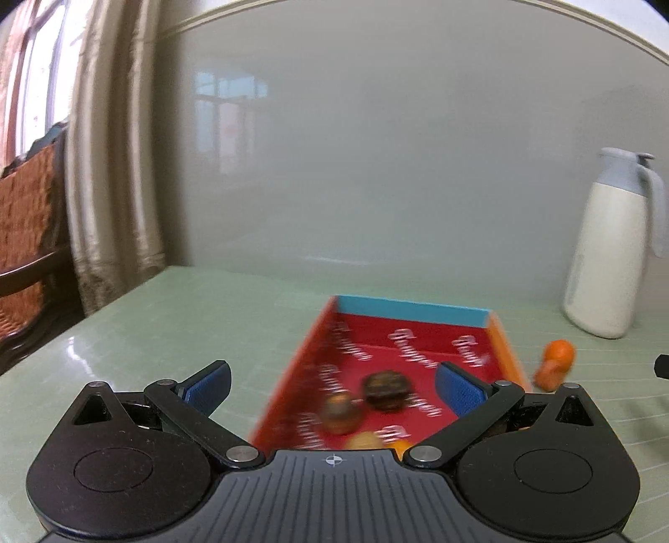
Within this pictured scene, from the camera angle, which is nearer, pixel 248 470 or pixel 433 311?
pixel 248 470

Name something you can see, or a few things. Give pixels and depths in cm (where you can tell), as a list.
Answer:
- dark brown fruit (387, 391): 23.3 cm
- red cardboard box (322, 334): 27.7 cm
- wooden chair (29, 234)

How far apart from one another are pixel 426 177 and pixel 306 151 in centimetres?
19.9

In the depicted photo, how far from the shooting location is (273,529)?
40 millimetres

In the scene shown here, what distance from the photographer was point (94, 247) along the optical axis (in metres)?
0.48

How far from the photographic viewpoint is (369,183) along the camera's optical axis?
0.47 meters

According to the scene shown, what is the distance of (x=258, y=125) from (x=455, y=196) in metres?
0.35

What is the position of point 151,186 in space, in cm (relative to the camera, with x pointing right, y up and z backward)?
(-36.4, 20.6, -52.4)

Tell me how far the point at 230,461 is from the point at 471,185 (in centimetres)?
48.2

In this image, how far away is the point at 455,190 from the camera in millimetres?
439

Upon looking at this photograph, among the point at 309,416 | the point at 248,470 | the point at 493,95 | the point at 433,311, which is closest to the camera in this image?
the point at 248,470

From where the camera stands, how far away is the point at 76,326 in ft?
1.09

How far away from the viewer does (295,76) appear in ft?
1.43

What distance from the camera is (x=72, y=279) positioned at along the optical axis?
0.53 meters

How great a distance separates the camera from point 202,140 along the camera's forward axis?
51.9 centimetres

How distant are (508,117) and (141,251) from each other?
0.71 meters

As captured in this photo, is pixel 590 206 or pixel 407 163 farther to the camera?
pixel 407 163

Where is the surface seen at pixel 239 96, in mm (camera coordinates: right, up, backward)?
(-170, 348, -469)
